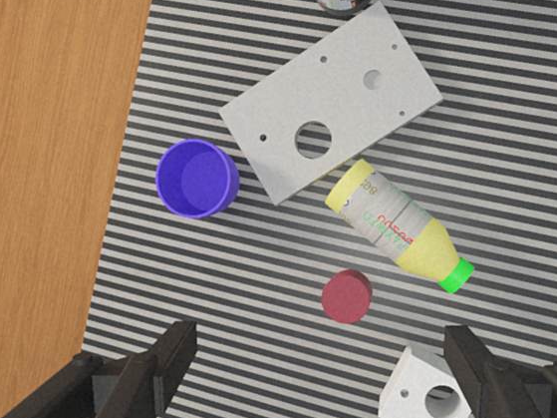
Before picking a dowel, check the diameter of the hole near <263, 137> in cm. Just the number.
0.7
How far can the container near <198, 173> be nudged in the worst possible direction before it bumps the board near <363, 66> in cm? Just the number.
1.2
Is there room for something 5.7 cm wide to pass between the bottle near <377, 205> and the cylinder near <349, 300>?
no
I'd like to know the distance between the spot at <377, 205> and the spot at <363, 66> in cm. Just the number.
13.1
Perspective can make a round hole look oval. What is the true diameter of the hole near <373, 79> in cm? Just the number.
1.8
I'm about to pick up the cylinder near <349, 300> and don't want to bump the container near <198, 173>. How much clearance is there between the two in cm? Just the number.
11.6
